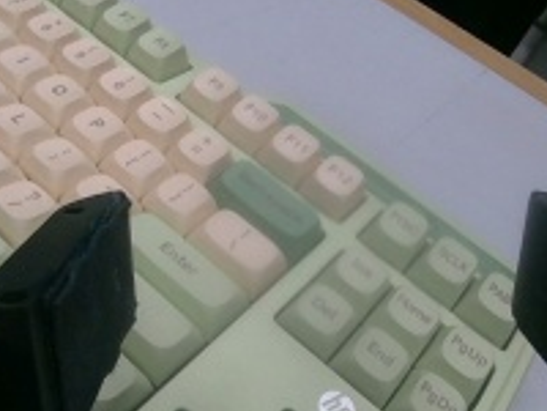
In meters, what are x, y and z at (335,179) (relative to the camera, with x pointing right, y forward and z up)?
(0.021, 0.200, 0.009)

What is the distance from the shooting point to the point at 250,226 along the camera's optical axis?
0.178 m

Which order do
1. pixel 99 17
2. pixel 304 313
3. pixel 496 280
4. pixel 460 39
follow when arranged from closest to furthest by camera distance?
pixel 304 313 < pixel 496 280 < pixel 99 17 < pixel 460 39

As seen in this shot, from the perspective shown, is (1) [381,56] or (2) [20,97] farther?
(1) [381,56]

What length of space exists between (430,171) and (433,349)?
14.3 cm

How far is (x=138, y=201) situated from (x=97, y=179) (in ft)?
0.045

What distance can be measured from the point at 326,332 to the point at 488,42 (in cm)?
167.6

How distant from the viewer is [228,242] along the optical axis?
0.173 metres

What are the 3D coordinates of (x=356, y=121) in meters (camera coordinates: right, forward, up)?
(0.043, 0.306, 0.043)

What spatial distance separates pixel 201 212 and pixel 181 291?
3.0 centimetres

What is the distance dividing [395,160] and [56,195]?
173mm

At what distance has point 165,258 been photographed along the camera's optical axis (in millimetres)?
163

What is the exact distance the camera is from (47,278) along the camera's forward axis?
0.070 metres

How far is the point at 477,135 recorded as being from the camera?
1.107ft

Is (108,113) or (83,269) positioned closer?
(83,269)

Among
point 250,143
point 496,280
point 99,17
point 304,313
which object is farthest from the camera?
point 99,17

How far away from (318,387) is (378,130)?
179mm

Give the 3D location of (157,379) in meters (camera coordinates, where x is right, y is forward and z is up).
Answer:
(-0.028, 0.144, -0.042)

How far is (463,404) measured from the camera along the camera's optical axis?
159 millimetres

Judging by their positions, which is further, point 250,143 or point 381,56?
point 381,56

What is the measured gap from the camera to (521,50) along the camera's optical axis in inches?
61.70

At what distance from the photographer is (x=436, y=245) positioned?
0.191m

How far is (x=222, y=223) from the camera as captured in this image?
17.7 centimetres
